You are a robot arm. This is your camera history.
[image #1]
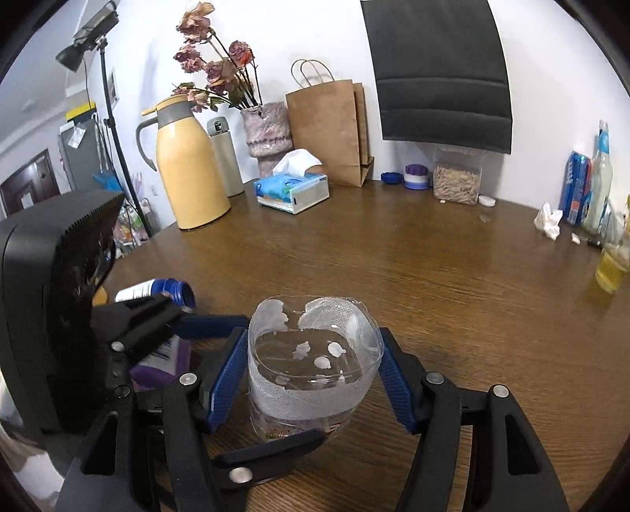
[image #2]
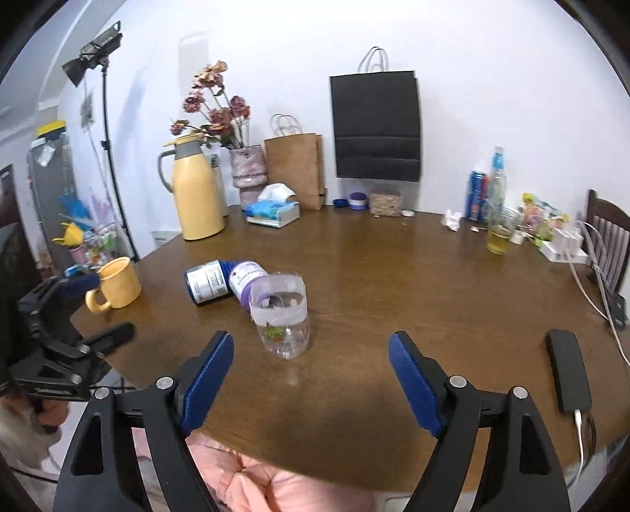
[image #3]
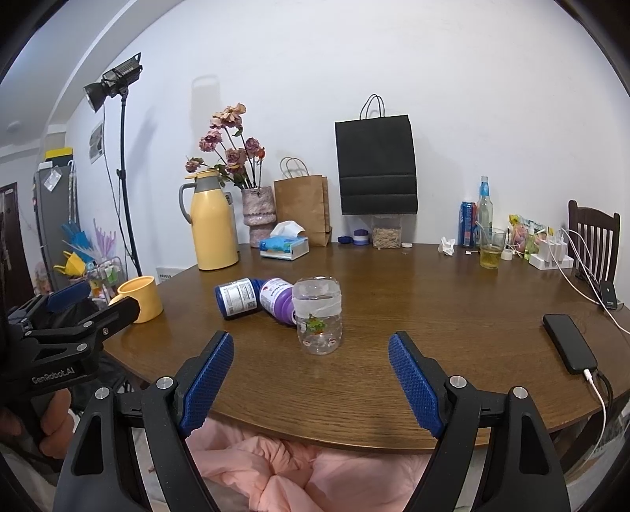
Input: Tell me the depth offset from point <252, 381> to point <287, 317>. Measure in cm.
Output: 9.5 centimetres
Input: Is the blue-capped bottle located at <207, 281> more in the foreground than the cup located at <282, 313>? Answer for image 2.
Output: no
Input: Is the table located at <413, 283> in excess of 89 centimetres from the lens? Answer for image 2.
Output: no
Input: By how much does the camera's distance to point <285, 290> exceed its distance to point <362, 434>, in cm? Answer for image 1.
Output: 14.1 centimetres
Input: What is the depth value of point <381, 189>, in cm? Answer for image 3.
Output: 70.4 centimetres
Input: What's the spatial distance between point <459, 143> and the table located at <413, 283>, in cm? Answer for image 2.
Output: 53.8 centimetres
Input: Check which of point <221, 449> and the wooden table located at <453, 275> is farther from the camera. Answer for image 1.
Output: the wooden table located at <453, 275>
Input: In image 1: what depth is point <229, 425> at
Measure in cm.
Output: 15.3 centimetres
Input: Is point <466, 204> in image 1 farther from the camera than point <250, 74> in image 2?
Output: no
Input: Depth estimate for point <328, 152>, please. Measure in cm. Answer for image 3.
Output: 82.9 centimetres
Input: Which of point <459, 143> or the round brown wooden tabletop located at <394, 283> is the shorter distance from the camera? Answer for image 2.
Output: the round brown wooden tabletop located at <394, 283>
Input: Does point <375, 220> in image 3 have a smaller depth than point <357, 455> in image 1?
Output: no
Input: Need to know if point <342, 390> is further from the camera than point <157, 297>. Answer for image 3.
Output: no
